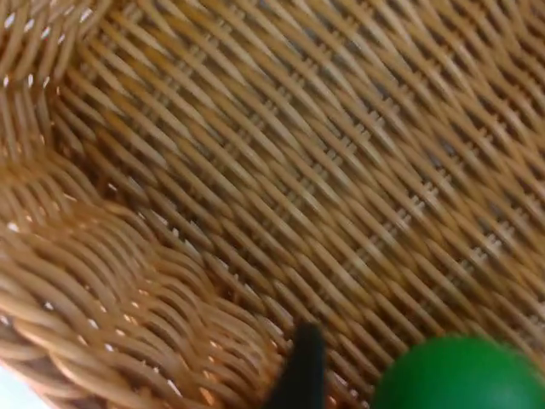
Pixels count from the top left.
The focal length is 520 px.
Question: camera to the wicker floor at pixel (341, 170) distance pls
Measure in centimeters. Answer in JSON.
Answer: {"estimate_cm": 15.3}

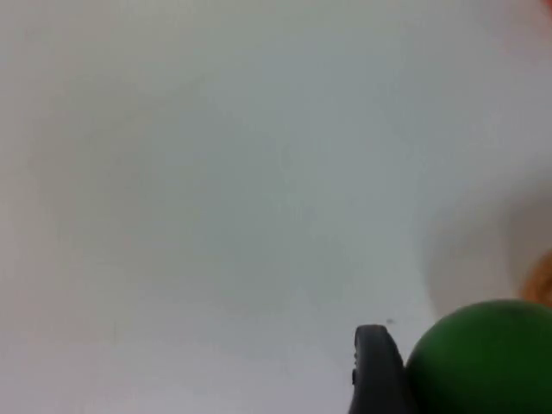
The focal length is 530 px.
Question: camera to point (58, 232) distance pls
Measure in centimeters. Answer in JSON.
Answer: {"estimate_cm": 29.5}

